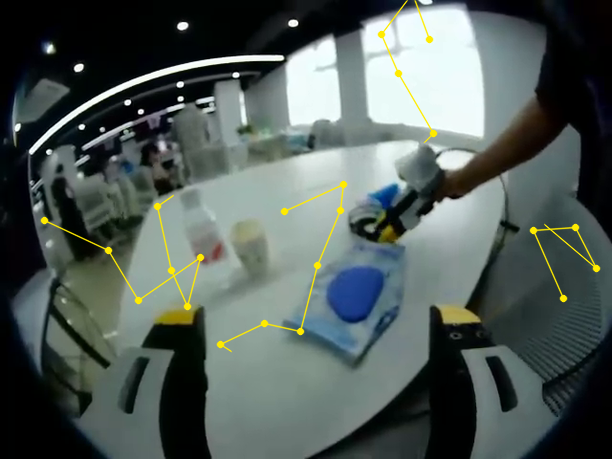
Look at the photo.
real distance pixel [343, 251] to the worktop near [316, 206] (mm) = 235
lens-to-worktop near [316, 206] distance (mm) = 578
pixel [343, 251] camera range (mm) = 373
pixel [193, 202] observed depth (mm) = 246
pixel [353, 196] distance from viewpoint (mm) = 617
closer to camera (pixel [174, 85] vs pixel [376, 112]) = pixel [376, 112]
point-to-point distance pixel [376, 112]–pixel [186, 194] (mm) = 3070
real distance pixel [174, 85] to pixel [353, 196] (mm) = 5407
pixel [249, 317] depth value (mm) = 260
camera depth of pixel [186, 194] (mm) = 238
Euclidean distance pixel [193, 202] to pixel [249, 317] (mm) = 182
